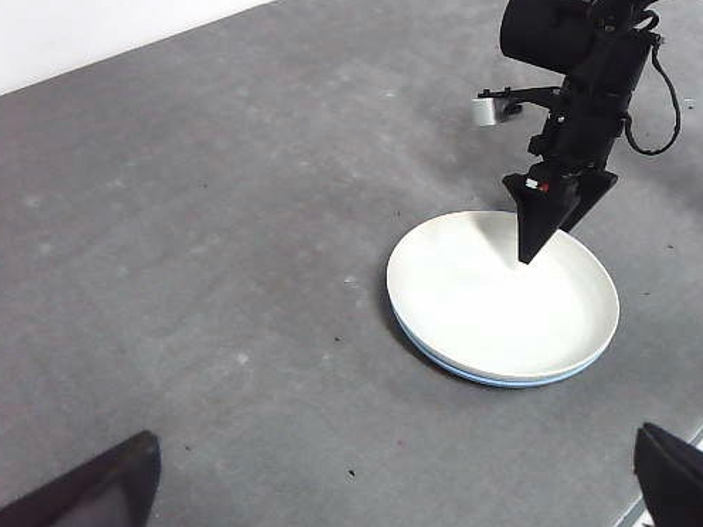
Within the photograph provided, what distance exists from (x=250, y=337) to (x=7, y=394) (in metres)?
0.186

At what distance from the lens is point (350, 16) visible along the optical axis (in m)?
0.922

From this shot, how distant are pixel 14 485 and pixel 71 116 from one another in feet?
1.447

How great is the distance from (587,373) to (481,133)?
1.085ft

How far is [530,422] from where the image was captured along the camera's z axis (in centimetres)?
49.2

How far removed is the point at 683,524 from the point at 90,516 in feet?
0.304

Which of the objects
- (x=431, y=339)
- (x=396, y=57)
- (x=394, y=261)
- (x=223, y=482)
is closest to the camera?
(x=223, y=482)

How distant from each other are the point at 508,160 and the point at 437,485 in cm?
39.1

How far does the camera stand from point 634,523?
0.438 m

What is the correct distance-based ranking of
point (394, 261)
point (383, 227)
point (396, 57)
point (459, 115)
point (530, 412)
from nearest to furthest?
point (530, 412), point (394, 261), point (383, 227), point (459, 115), point (396, 57)

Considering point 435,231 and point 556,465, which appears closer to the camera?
point 556,465

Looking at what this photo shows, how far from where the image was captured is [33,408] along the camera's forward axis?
509mm

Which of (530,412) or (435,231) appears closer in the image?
(530,412)

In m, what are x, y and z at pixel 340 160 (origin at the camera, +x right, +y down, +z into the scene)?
(-0.011, -0.112, 0.711)

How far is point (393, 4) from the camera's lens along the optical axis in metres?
0.946

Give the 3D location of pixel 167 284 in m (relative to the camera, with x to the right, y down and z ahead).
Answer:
(-0.164, 0.019, 0.593)

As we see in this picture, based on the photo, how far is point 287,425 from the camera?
0.494 meters

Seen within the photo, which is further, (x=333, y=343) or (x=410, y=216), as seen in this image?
(x=410, y=216)

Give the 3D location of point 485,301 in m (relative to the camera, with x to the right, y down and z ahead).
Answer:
(0.119, 0.033, 0.563)

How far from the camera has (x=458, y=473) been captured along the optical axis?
465mm

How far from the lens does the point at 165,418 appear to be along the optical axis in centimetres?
50.1

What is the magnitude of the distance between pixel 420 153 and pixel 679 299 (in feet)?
1.017

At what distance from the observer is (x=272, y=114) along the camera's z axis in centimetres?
76.8
